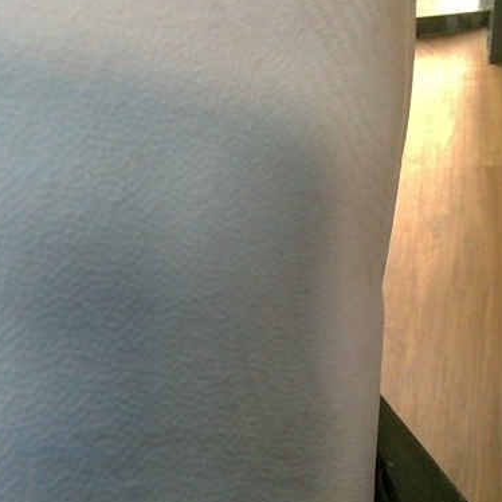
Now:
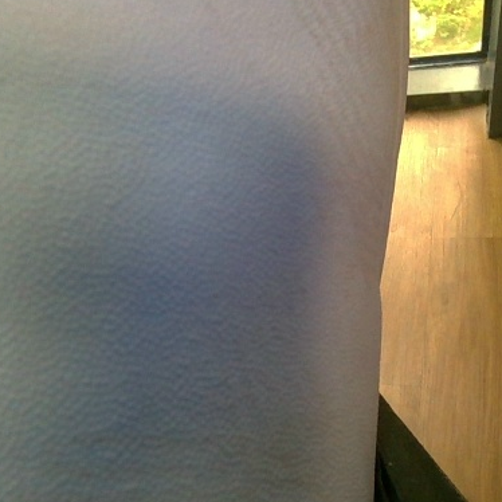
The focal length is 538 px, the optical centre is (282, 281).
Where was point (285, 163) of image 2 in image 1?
moved
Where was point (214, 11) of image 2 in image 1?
moved
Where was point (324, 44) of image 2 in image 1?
moved
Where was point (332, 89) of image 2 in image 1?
moved
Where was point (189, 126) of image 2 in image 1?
moved
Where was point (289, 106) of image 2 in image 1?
moved
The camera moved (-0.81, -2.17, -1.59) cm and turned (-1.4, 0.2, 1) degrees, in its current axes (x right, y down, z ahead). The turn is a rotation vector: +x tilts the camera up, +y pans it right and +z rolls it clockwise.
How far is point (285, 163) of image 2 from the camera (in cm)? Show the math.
In image 1: it moved, so can't triangulate
Estimated depth ≈ 6.7 cm
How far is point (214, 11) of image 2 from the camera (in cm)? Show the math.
In image 1: it moved, so can't triangulate
Estimated depth ≈ 6.4 cm
